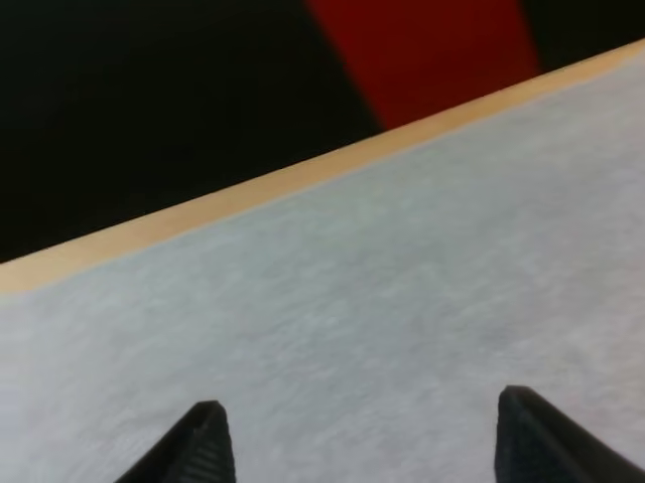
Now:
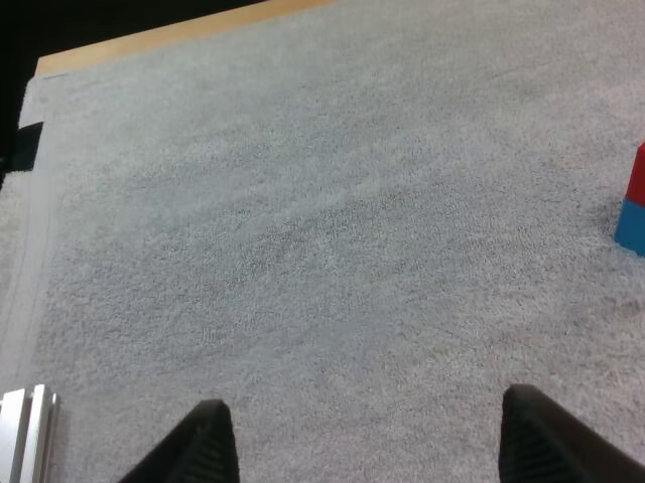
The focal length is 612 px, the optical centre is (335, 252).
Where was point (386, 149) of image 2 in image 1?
[353, 434]
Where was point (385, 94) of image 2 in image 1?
[335, 346]
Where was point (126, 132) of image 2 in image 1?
[24, 432]
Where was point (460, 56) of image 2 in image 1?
[406, 286]
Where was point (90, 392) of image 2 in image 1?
out of view
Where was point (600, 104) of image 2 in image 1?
[570, 349]
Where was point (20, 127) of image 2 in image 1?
out of view
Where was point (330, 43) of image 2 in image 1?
[258, 272]
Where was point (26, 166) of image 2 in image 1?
out of view
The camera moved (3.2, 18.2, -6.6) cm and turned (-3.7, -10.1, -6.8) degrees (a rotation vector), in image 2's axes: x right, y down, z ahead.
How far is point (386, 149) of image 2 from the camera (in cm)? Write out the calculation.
Match in image 1: (353, 434)
Lens distortion: small
Without the rotation = (353, 434) rotated by (3.7, 10.1, 6.8) degrees = (442, 402)
Disparity in y = 402 - 149 = 253 px
Pixels from centre = 402 - 252 = 150 px
Depth = (focal length × move down - pixels from centre × move ahead) / disparity = (612 × 18.2 - 150 × (-6.6)) / 253 = (11138.4 - (-990)) / 253 = 12128.4 / 253 = 47.9 cm
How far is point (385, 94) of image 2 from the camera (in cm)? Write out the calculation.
Match in image 1: (335, 346)
Lens distortion: small
Without the rotation = (335, 346) rotated by (3.7, 10.1, 6.8) degrees = (434, 313)
Disparity in y = 313 - 94 = 219 px
Pixels from centre = 313 - 252 = 61 px
Depth = (focal length × move down - pixels from centre × move ahead) / disparity = (612 × 18.2 - 61 × (-6.6)) / 219 = (11138.4 - (-402.6)) / 219 = 11541 / 219 = 52.7 cm
